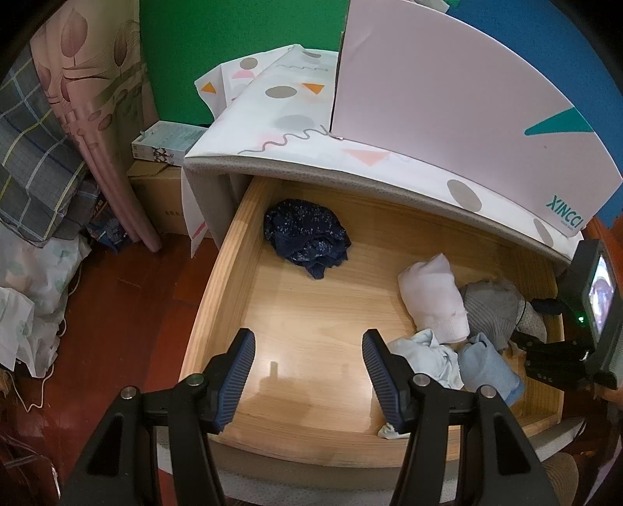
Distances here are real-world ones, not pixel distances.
1. I'd like to know the distance between the spot at (333, 306) and the spot at (250, 439).
Somewhere around 157 mm.
2. I'd like to know the distance between the spot at (412, 234) and the spot at (215, 90).
Somewhere around 417 mm.
3. I'd like to know the distance between the spot at (186, 214) and the spot at (197, 99).
Somewhere around 441 mm.
4. Tell me how far into the scene the spot at (476, 384) sits, measured from the camera.
Depth: 172 mm.
